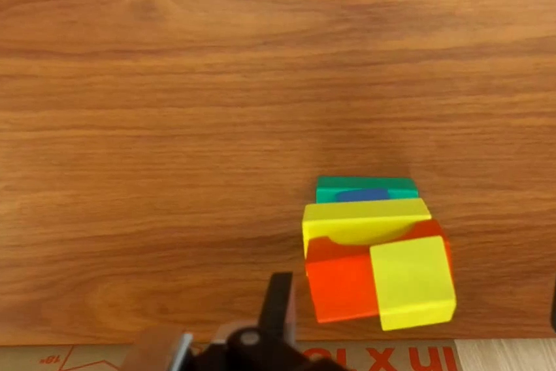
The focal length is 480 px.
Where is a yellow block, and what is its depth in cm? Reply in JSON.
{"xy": [411, 267], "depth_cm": 21.3}
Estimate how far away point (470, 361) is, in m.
0.359
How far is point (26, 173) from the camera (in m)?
0.321
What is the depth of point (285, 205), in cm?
33.0
